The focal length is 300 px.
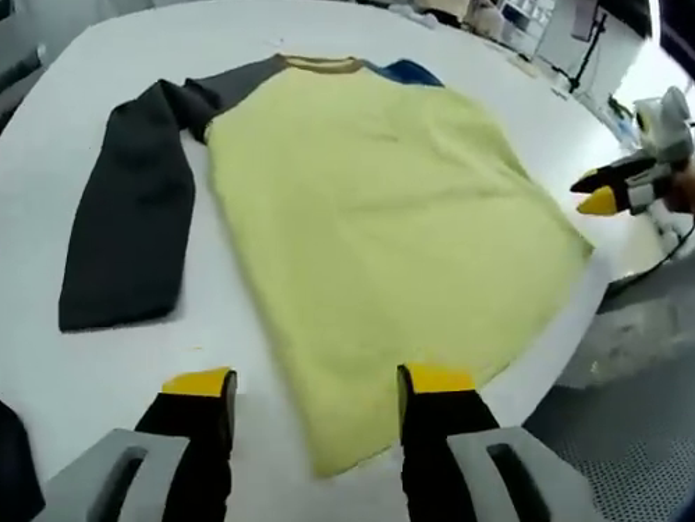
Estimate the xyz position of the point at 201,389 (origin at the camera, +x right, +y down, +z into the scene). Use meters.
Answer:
(-0.047, 0.044, 0.083)

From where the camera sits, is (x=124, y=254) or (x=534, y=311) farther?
(x=534, y=311)

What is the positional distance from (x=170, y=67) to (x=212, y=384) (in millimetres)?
417

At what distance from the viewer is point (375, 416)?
140 millimetres

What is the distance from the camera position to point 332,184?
21.9 cm

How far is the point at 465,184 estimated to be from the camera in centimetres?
26.5

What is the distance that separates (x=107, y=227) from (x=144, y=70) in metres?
0.299

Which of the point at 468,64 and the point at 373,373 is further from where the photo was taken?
the point at 468,64

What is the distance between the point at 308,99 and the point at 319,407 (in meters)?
0.290

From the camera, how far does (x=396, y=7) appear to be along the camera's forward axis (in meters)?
0.895

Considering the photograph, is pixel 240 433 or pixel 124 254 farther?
pixel 124 254

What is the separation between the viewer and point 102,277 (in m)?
0.136

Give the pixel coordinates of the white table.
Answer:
(35, 364)

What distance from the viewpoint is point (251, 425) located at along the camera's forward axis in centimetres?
12.6

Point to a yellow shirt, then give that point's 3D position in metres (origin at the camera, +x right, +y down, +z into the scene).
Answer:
[383, 210], at (0.027, -0.037, 0.218)

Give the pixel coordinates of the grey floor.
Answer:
(662, 364)

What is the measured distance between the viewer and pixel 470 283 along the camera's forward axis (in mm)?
203

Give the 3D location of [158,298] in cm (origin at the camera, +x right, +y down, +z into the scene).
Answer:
(-10.6, 2.4, 14.2)

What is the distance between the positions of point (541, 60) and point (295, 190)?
2308mm

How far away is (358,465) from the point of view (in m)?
0.127
